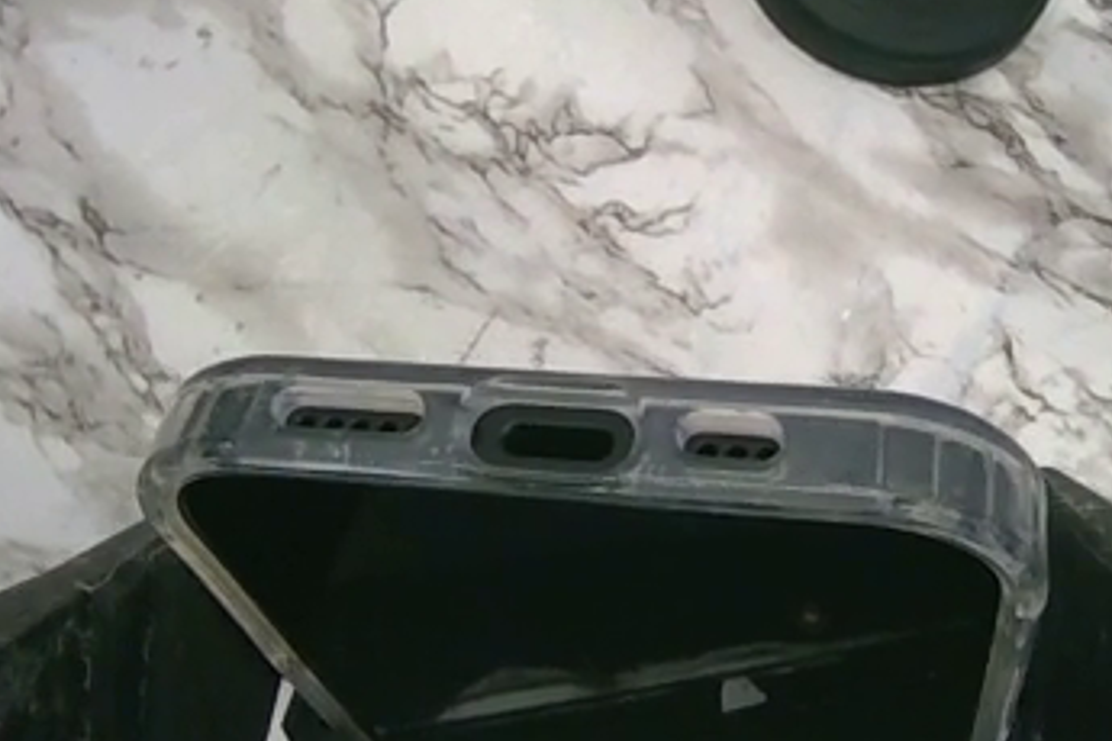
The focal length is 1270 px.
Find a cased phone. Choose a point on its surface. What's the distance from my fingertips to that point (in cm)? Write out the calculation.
Where the fingertips would meet: pixel (643, 503), depth: about 14.9 cm
Cased phone: pixel (591, 684), depth: about 12.8 cm
Ahead = object depth - fingertip depth = 12.8 - 14.9 = -2.1 cm
Right of the fingertips: about -0.4 cm
Down from the fingertips: about 1.6 cm
Total distance = sqrt(ahead^2 + right^2 + down^2) = sqrt((-2.1)^2 + (-0.4)^2 + 1.6^2) = 2.7 cm
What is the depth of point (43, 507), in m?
0.350
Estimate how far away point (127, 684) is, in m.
0.104
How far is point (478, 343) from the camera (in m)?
0.379
